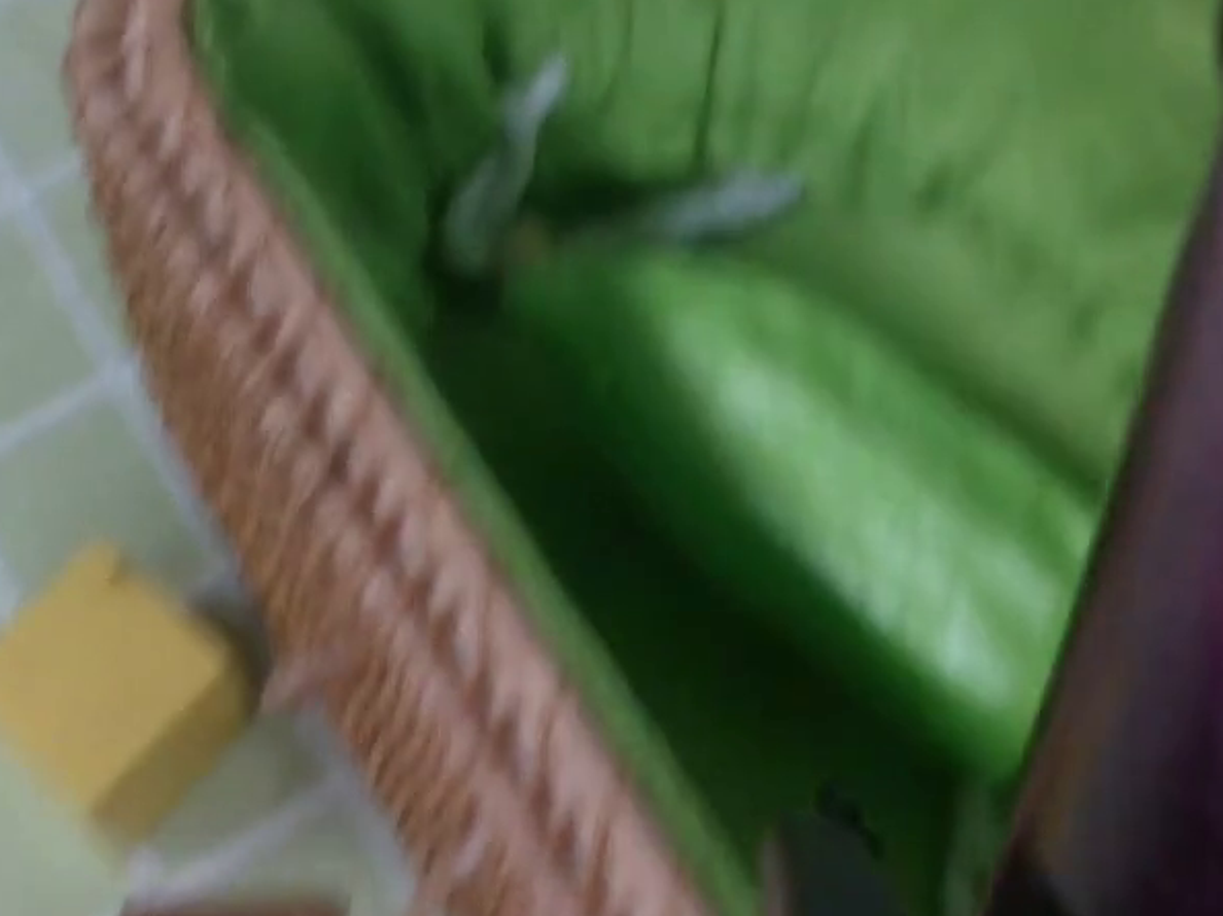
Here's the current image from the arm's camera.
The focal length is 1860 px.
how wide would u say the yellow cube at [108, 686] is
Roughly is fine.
About 4 centimetres.
